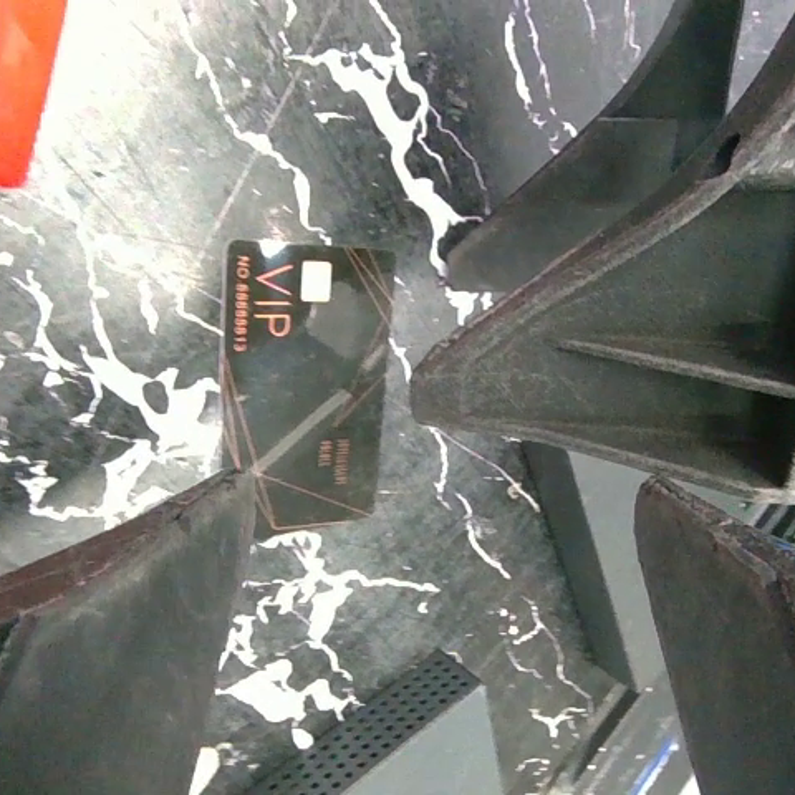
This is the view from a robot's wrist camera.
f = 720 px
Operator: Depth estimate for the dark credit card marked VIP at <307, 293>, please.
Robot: 199 mm.
